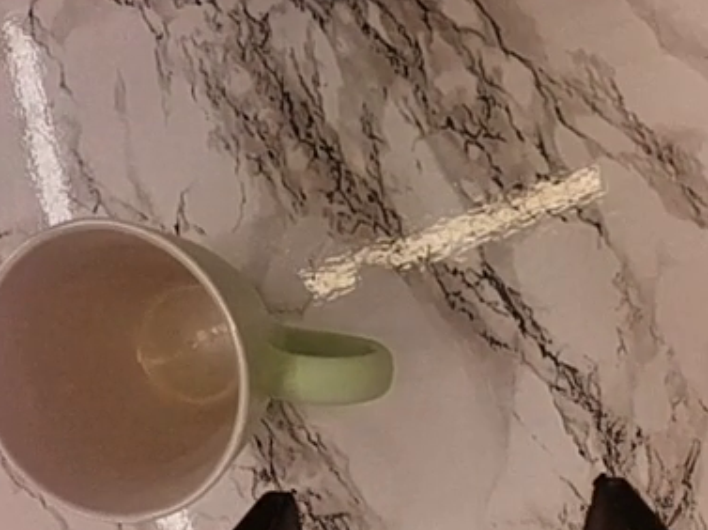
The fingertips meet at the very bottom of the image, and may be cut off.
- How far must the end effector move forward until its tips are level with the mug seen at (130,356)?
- Roughly 12cm ahead of the tips.
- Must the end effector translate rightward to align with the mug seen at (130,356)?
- No.
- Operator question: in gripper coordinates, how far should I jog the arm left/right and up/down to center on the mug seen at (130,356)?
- It's 12cm left and 7cm down.
